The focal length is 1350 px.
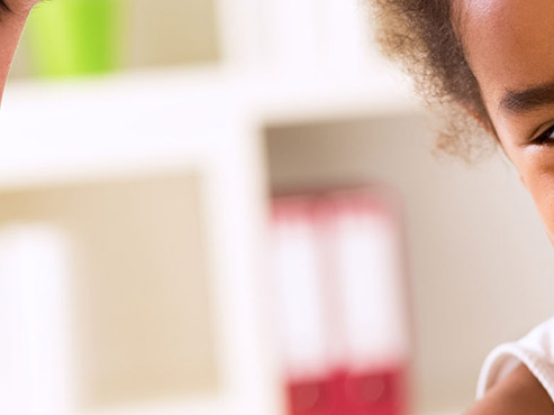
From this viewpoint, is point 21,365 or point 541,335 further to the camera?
point 21,365

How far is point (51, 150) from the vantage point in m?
2.65

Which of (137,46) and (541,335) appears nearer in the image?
(541,335)

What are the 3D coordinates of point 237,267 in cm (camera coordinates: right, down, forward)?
(-8, 12, 260)

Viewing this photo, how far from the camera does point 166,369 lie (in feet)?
9.97

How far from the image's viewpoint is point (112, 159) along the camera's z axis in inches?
105

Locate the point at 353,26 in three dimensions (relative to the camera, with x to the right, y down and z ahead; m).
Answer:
(0.15, -0.36, 2.64)

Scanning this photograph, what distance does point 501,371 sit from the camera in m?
1.25

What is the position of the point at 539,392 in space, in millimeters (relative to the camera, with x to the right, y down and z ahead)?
(224, 158, 1140)

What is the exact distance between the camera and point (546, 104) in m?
1.00

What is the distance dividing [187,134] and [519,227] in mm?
791

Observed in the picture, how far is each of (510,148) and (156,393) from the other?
1998mm

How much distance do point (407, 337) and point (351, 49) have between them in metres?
0.58

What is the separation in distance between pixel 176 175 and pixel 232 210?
461 mm

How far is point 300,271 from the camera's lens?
259 cm

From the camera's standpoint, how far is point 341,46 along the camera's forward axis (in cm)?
265

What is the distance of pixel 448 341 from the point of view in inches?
118

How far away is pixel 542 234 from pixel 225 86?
815 millimetres

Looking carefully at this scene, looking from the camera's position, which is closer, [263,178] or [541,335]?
[541,335]

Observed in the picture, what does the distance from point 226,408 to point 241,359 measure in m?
0.14

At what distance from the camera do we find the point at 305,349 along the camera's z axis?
2.62 metres
